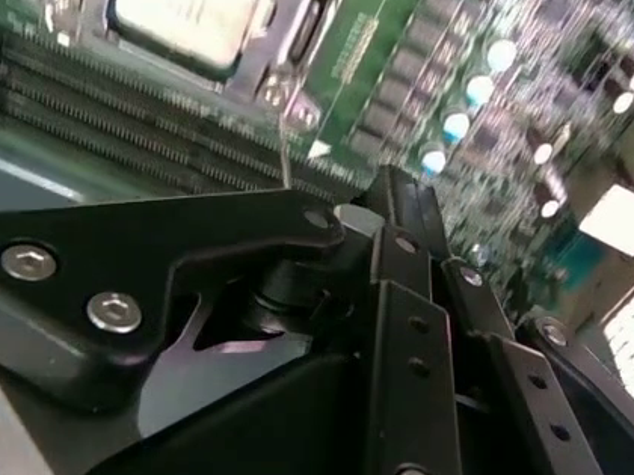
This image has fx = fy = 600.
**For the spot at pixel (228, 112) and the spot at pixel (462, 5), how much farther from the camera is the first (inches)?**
1.2 inches

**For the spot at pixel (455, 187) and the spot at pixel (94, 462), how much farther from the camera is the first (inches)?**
5.7 inches

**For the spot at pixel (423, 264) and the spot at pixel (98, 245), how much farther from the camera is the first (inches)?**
1.4 inches

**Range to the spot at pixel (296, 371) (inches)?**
3.4 inches

